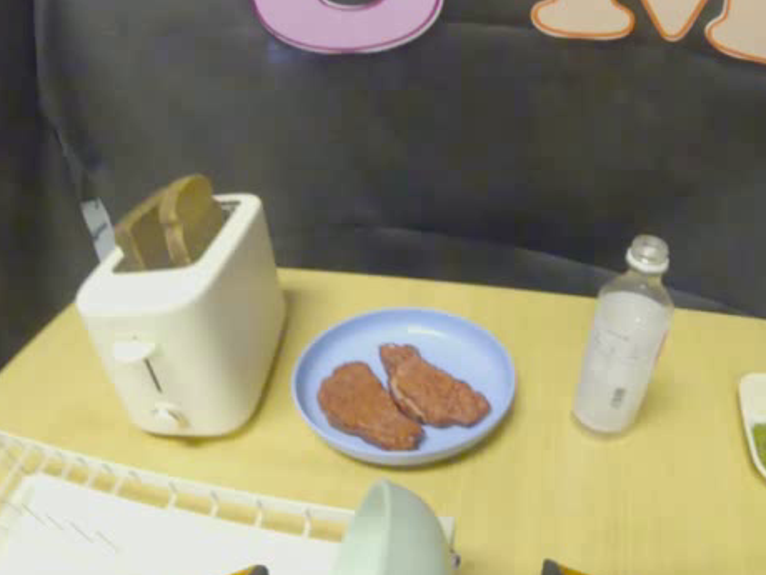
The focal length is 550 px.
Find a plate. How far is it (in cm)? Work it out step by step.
Position in the image: (455, 345)
Endpoints: (293, 387), (515, 387)
Size in pixels = 515 - 293 = 222 px
Real size: about 19.7 cm
Depth = focal length * real size / size in pixels = 550 * 19.7 / 222 = 48.8 cm
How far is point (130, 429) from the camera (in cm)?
45.9
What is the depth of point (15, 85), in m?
0.527
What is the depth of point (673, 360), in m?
0.515
